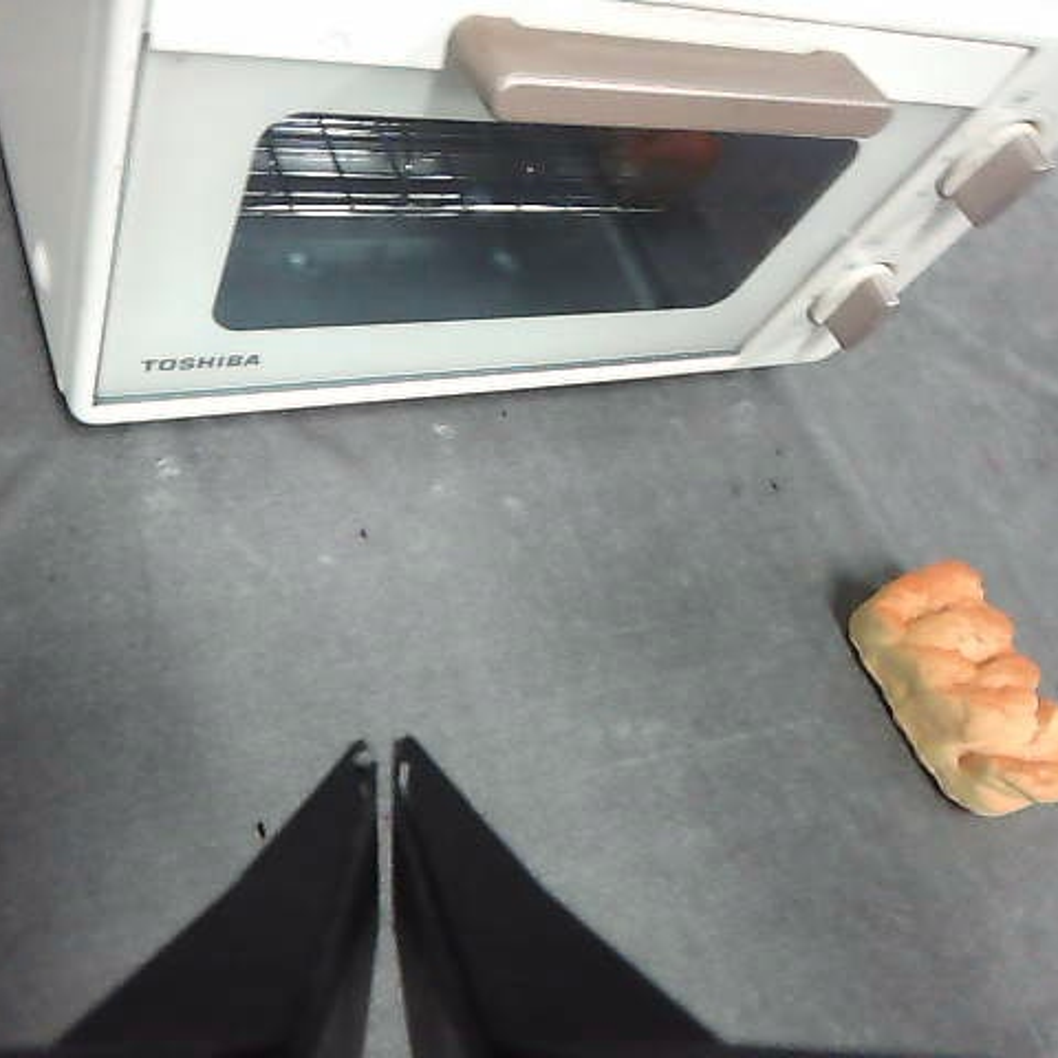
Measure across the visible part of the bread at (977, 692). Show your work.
Actual size ≈ 5.5 cm
Edges: (908, 737), (1028, 660)
Size in the image = √((1028 − 908)² + (737 − 660)²) = 143 px
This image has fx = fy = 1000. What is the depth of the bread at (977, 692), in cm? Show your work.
Depth = focal length × actual size ÷ size in the image = 1000 × 5.5 ÷ 143 = 38.5 cm
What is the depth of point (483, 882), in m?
0.084
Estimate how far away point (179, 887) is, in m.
0.304
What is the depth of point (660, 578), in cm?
42.7
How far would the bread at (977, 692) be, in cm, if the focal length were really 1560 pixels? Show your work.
Depth = focal length × actual size ÷ size in the image = 1560 × 5.5 ÷ 143 = 60.0 cm
